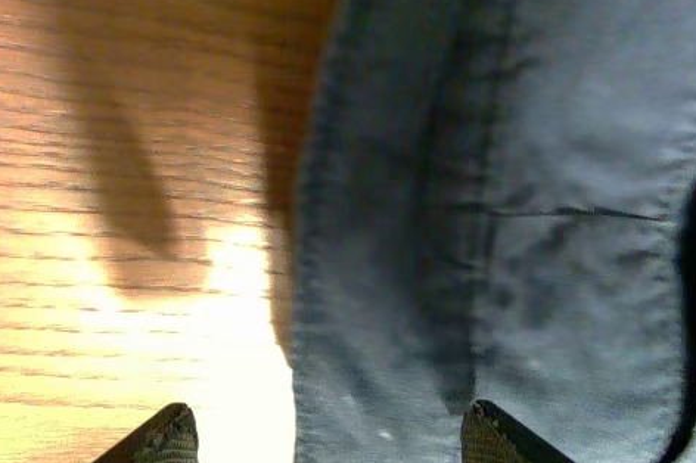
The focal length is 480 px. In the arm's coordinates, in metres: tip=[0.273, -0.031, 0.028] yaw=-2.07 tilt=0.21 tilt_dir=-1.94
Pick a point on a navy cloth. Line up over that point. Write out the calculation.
Navy cloth: at (549, 248)
Where the gripper would land: (300, 335)
Offset right in the picture: about 0.065 m
Offset up in the picture: about 0.022 m
Picture right, in the arm's axes = (cos(yaw), sin(yaw)) = (cos(-2.07), sin(-2.07)) = (-0.479, -0.878)
Picture up, in the arm's axes = (-sin(yaw), cos(yaw)) = (0.878, -0.479)
Move = offset right * picture right + offset up * picture up = 0.065 * (-0.479, -0.878) + 0.022 * (0.878, -0.479) = (-0.012, -0.068) m
New position = tip + move = (0.273, -0.031) + (-0.012, -0.068) = (0.261, -0.099) m
Distance to move = sqrt((-0.012)^2 + (-0.068)^2) = 0.069 m
Lined up before the move (within 0.02 m)? 0.069 >= 0.02, so no
